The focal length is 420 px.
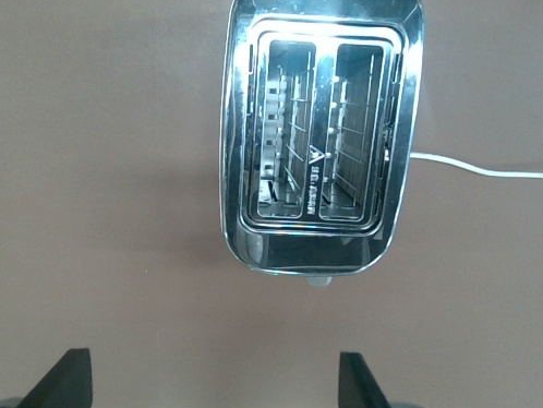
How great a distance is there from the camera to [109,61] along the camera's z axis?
482 mm

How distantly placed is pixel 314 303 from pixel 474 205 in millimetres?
245

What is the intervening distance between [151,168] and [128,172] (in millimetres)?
29

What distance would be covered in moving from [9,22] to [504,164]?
621mm

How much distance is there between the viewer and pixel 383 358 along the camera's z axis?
607 mm

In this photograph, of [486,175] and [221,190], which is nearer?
[221,190]

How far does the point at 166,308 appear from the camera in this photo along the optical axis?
1.851ft

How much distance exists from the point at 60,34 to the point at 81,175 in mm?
165

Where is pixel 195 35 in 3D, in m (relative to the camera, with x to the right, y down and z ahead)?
(-0.088, -0.195, 0.484)

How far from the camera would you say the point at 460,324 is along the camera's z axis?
60.3 centimetres

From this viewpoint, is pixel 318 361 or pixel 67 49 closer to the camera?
pixel 67 49

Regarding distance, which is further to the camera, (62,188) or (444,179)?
(444,179)

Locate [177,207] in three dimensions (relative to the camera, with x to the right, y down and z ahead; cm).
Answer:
(-12.0, 0.5, 53.1)

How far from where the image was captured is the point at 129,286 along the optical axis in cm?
55.3

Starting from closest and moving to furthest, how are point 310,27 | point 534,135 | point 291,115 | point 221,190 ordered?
1. point 310,27
2. point 221,190
3. point 291,115
4. point 534,135

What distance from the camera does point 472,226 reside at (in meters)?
0.567

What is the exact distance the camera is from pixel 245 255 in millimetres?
363

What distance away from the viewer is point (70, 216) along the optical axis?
0.523m

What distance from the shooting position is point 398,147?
0.348m

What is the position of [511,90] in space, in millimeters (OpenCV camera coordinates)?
(291, -138, 527)

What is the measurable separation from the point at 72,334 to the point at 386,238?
1.468 ft

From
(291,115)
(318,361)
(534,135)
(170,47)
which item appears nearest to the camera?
(291,115)

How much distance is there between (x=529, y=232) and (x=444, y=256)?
0.380 ft
